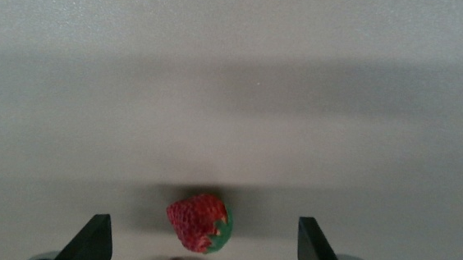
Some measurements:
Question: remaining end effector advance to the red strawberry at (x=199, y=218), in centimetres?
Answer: Roughly 1.1 cm.

